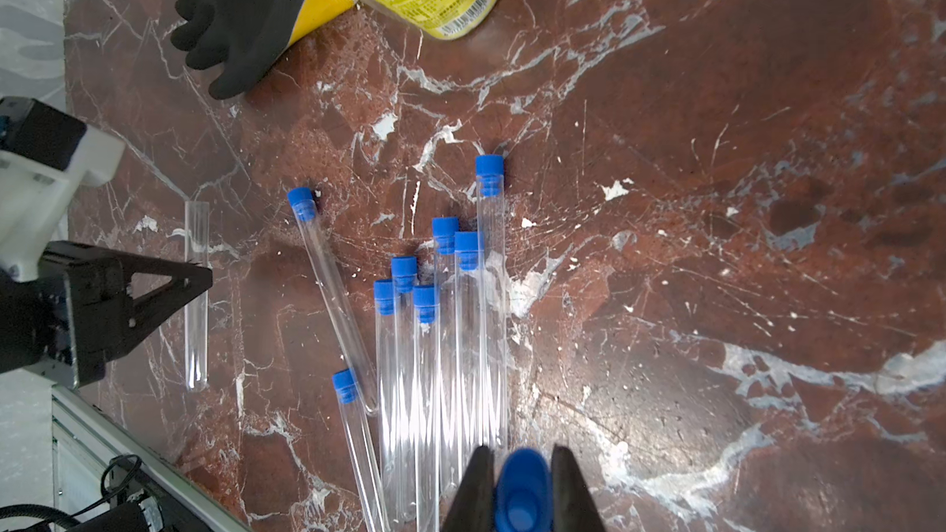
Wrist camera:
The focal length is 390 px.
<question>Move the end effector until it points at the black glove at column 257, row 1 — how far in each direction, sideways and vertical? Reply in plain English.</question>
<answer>To point right at the black glove at column 257, row 1, I need to shift 7.6 inches to the left and 4.2 inches up.</answer>
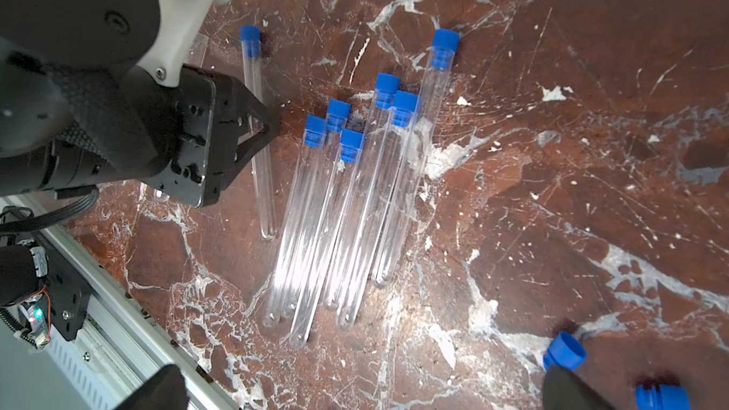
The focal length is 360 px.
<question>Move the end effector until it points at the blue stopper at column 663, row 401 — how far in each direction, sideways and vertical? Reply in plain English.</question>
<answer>To point right at the blue stopper at column 663, row 401, I need to shift 5.8 inches to the right and 3.2 inches down.</answer>
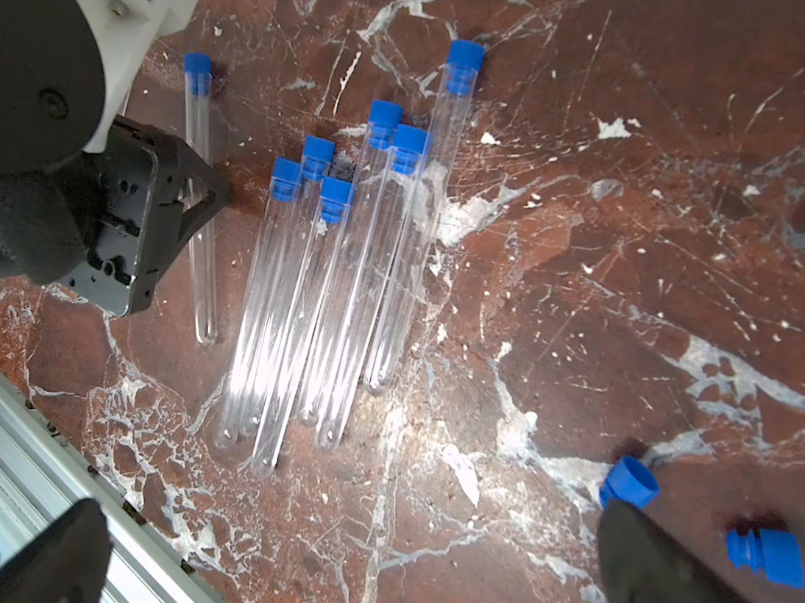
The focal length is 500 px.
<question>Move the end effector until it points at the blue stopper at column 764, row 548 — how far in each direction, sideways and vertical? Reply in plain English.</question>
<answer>To point right at the blue stopper at column 764, row 548, I need to shift 5.8 inches to the right and 3.3 inches down.</answer>
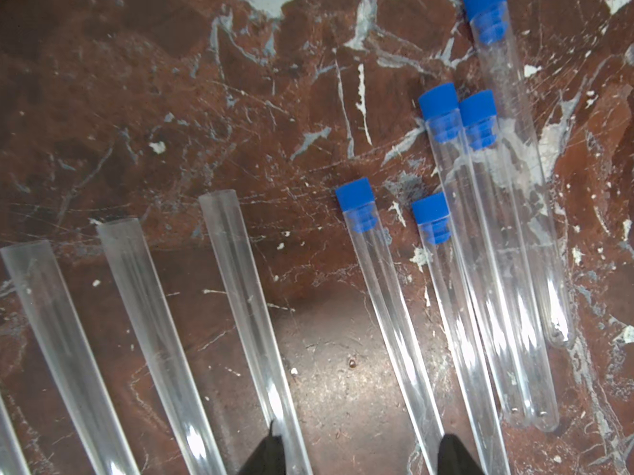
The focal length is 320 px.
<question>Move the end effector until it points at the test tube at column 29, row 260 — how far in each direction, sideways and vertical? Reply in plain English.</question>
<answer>To point right at the test tube at column 29, row 260, I need to shift 5.7 inches to the left and 1.1 inches up.</answer>
